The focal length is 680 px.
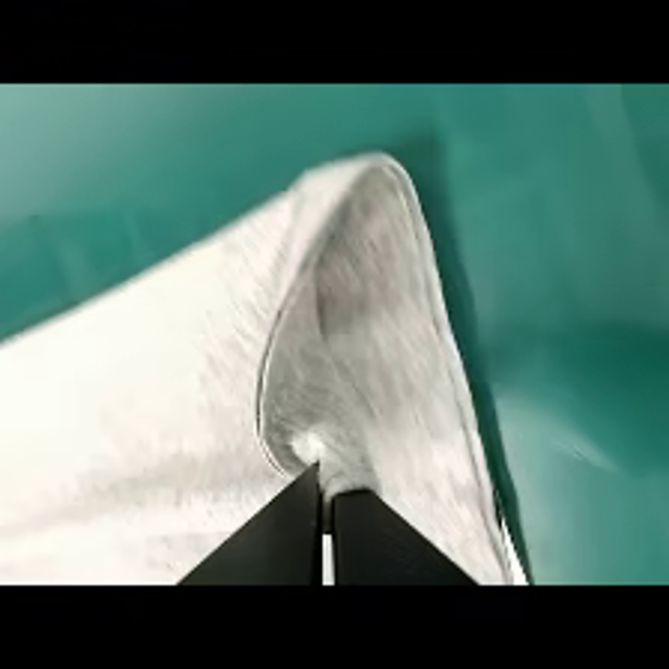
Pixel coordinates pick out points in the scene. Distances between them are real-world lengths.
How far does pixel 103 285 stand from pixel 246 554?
0.673 feet

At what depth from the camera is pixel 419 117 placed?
21.6cm

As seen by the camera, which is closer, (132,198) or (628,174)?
(628,174)

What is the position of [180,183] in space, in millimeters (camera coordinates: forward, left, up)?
(266, 43, 73)

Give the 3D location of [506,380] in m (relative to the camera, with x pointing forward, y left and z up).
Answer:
(0.220, -0.069, -0.003)

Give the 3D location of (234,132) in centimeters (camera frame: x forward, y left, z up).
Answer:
(24.9, 2.0, 8.7)

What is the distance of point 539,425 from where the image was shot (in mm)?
219

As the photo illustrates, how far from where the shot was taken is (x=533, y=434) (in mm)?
220

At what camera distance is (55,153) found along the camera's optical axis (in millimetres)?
297

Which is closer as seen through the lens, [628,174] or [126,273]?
[628,174]

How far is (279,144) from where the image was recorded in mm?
241

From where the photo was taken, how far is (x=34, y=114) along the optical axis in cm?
29.7

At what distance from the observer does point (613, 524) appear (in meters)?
0.213

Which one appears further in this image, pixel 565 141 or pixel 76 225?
pixel 76 225

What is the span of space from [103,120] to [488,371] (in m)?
0.183

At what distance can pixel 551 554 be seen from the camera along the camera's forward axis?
0.740ft

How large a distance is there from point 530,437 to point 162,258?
156mm

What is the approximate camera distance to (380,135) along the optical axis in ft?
0.731

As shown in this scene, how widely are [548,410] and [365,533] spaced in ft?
0.381

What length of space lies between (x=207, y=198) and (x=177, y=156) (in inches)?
0.83
